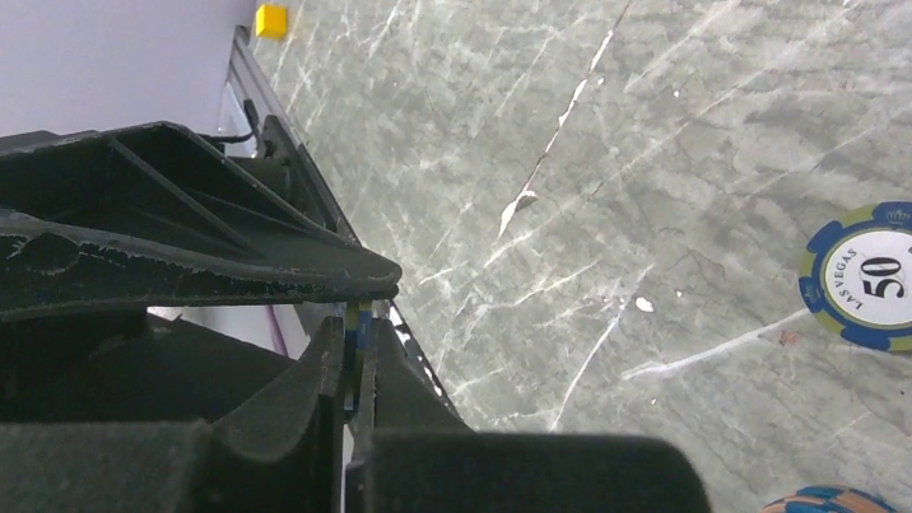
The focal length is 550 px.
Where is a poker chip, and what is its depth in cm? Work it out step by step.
Position in the image: (857, 260)
Edges: (855, 210), (855, 343)
Apparent size = 343 - 210 = 133 px
True size ≈ 3.9 cm
Distance = focal length · true size / apparent size = 550 · 3.9 / 133 = 16.1 cm
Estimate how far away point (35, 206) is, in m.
0.120
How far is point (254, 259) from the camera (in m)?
0.130
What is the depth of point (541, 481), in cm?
3.1
